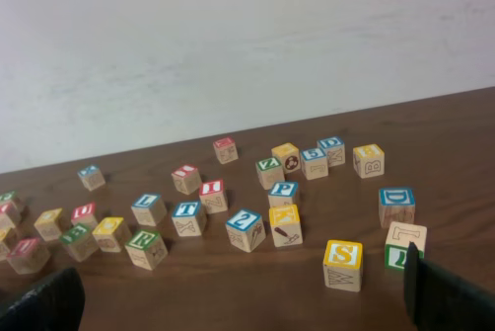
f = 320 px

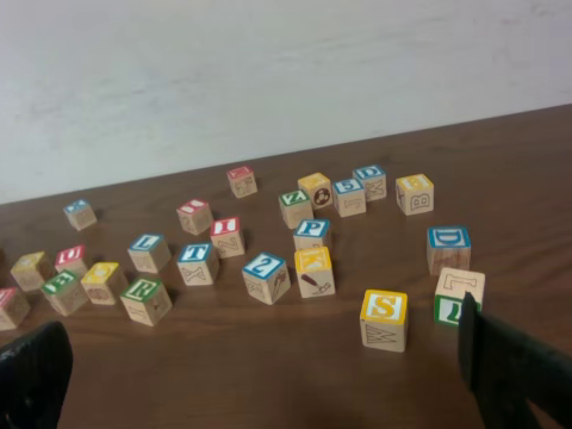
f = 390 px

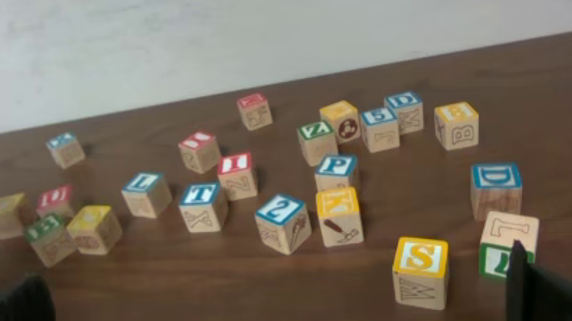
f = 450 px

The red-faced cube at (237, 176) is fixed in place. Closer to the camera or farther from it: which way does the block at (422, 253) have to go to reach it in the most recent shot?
farther
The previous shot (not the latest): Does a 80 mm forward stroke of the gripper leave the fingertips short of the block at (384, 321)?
Yes.
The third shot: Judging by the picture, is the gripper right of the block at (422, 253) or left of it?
left
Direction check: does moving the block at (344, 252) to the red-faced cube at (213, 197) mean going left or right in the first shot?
left
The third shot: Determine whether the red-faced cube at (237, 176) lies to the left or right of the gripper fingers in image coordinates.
left
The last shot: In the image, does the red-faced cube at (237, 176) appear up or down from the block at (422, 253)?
up
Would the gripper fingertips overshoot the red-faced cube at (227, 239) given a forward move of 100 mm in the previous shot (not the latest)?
No.
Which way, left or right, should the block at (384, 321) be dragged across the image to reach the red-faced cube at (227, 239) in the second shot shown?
left
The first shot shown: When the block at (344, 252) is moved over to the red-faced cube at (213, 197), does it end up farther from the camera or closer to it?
farther
